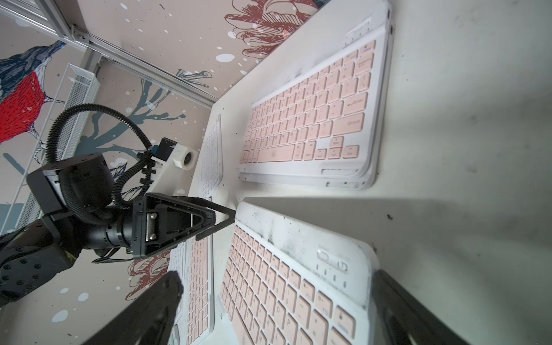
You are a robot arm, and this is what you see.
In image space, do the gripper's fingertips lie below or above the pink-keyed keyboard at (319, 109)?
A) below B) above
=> A
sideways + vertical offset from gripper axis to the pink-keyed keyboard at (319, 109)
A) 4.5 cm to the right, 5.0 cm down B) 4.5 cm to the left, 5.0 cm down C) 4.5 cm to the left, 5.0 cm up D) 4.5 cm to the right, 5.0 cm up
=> D
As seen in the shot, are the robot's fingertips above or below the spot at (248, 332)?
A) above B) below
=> A
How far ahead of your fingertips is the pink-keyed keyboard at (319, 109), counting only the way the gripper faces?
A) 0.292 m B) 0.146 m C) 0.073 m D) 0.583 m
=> B
